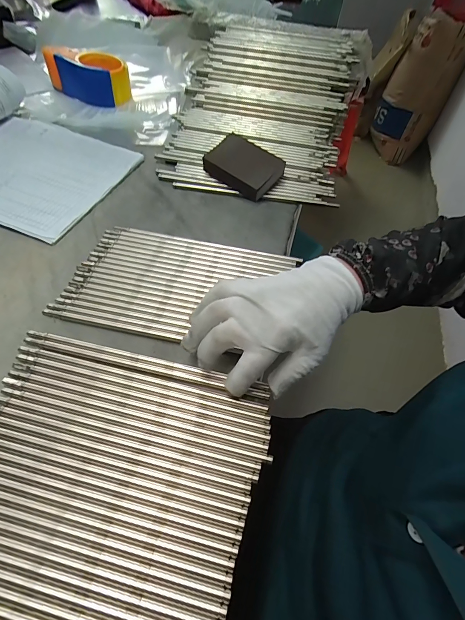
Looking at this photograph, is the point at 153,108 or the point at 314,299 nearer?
the point at 314,299

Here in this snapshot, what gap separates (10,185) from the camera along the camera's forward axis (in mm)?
440

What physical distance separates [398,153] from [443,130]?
26.9cm

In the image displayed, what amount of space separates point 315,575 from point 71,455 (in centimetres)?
24.3

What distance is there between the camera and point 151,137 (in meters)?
0.54

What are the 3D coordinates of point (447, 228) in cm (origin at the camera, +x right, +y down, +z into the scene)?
(19.7, -7.4, 29.1)

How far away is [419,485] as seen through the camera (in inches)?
7.70

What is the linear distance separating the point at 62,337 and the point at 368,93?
8.536ft

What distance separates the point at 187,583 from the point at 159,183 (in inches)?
17.82

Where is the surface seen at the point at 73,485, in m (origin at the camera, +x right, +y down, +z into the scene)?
(-0.119, 0.132, 0.238)

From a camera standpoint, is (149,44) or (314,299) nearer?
(314,299)

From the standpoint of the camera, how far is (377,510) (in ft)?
0.73

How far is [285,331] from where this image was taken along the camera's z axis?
0.802 ft

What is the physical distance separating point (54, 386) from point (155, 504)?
0.14 m

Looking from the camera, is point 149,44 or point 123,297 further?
point 149,44

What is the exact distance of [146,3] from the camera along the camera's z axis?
37.04 inches

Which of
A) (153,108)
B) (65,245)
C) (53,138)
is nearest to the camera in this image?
(65,245)

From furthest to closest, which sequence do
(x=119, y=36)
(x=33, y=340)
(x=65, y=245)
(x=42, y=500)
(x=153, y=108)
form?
1. (x=119, y=36)
2. (x=153, y=108)
3. (x=65, y=245)
4. (x=33, y=340)
5. (x=42, y=500)

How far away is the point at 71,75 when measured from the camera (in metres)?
0.56

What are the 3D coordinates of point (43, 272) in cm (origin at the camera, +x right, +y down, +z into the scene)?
(-21.5, -4.2, 36.1)

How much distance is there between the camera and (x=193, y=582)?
21.0 centimetres

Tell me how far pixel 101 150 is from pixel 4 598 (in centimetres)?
53.4

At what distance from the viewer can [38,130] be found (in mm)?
530
